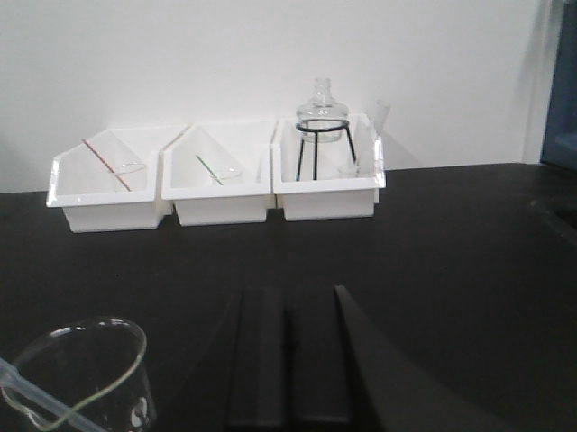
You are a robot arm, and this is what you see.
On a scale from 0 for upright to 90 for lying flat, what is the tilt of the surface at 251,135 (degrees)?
5
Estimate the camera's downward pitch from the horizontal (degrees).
24
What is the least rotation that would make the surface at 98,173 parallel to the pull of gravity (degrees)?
16
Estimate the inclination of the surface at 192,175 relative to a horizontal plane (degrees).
84
